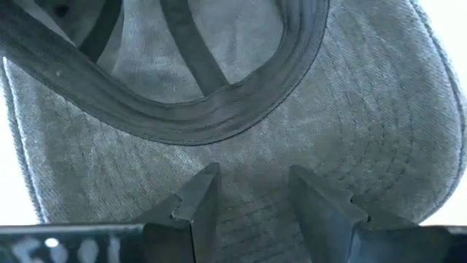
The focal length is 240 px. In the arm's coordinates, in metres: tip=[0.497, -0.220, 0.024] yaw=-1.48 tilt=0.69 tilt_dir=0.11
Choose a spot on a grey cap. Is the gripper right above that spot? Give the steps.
Grey cap: at (241, 146)
Where the gripper would land: (257, 175)
Offset right in the picture ~ -0.008 m
Offset up in the picture ~ 0.012 m
Picture right, in the arm's axes = (cos(yaw), sin(yaw)) = (cos(-1.48), sin(-1.48)) = (0.091, -0.996)
Picture up, in the arm's axes = (-sin(yaw), cos(yaw)) = (0.996, 0.091)
Move = offset right * picture right + offset up * picture up = -0.008 * (0.091, -0.996) + 0.012 * (0.996, 0.091) = (0.011, 0.009) m
Goal = tip + move = (0.497, -0.220) + (0.011, 0.009) = (0.508, -0.211) m
Distance to move = sqrt(0.011**2 + 0.009**2) = 0.014 m
Lined up (within 0.02 m)? 0.014 < 0.02, so yes
